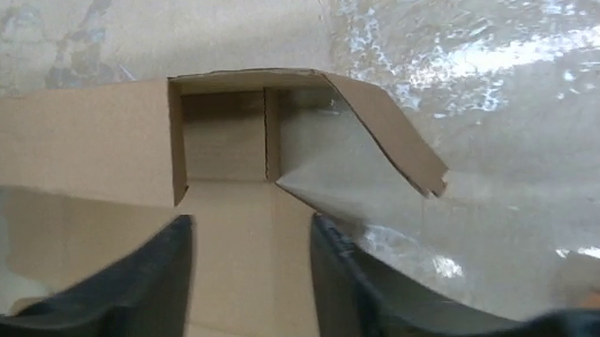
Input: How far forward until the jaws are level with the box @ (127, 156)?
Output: 1.4 inches
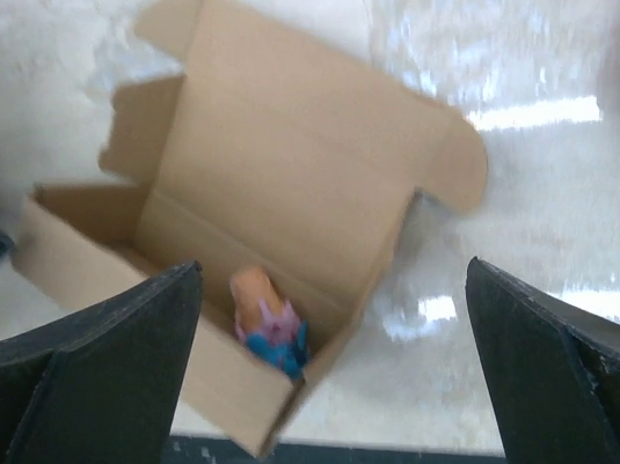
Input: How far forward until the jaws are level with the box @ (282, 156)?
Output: 5.5 inches
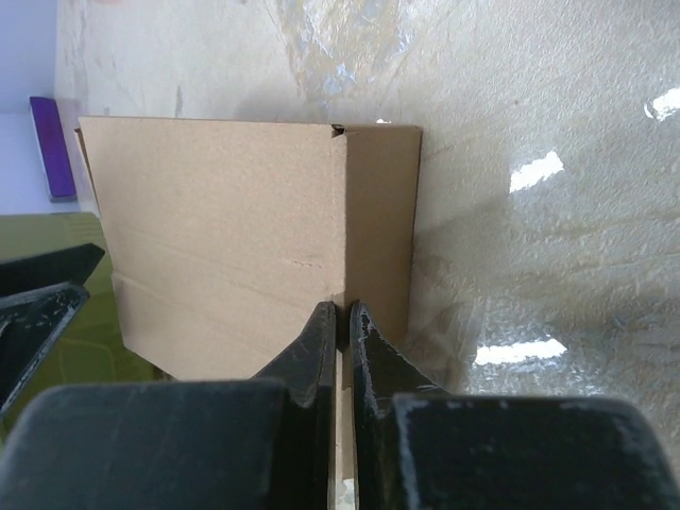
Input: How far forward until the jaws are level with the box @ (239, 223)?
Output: 1.3 inches
